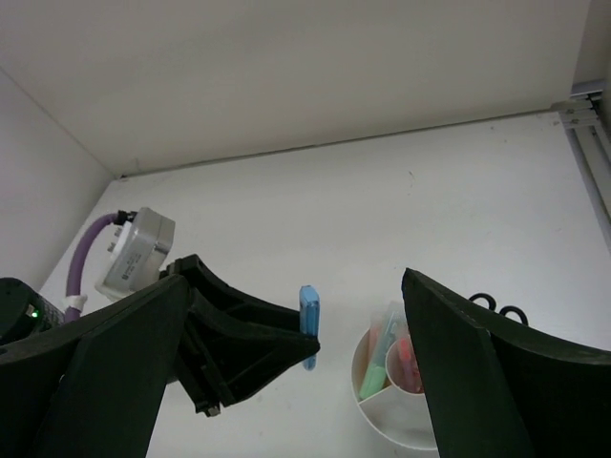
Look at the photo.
The camera depth at pixel [572, 339] is 45.1cm.
Along the depth axis, pixel [75, 114] lies beyond pixel [374, 348] by 50.0cm.
Of pixel [58, 239] and pixel [284, 331], the one nearer the lens is pixel [284, 331].
Going straight from pixel [374, 348] to pixel [184, 126] covers 71.0cm.
The camera depth at pixel [184, 126] is 89.8cm.
